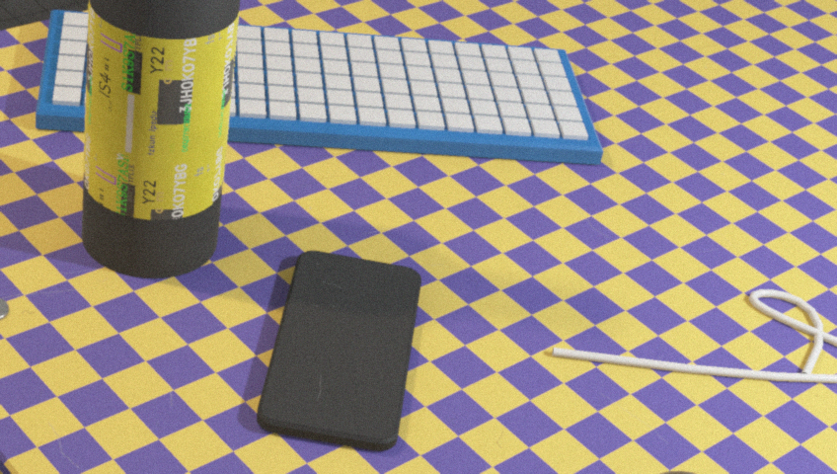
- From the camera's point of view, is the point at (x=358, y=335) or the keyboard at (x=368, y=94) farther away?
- It would be the keyboard at (x=368, y=94).
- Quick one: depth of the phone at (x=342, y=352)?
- I'd estimate 820 mm.
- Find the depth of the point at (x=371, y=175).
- It's roughly 973 mm from the lens.
